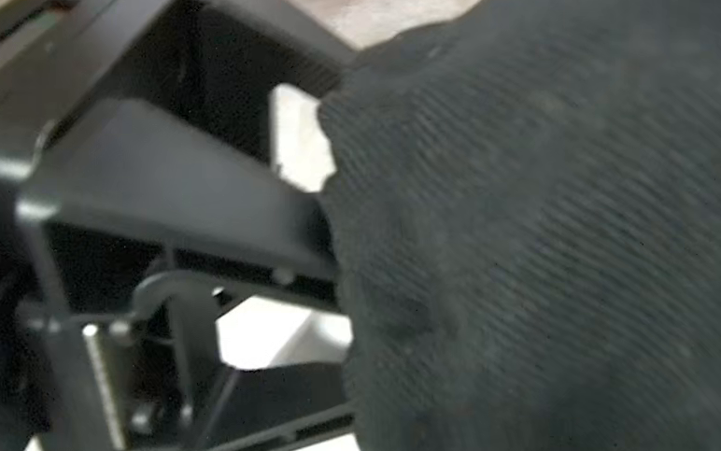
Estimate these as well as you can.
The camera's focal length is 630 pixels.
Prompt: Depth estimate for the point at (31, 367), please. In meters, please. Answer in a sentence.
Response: The z-distance from the camera to the point at (31, 367) is 0.110 m.

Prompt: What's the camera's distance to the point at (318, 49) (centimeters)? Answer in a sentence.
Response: Measured from the camera, the point at (318, 49) is 13.2 cm away.

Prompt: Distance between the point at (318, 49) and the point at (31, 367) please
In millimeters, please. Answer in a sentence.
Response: The actual distance between the point at (318, 49) and the point at (31, 367) is close to 75 mm.

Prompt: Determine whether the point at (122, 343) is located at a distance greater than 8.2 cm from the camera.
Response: Yes.

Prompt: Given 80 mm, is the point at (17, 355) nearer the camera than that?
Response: No.

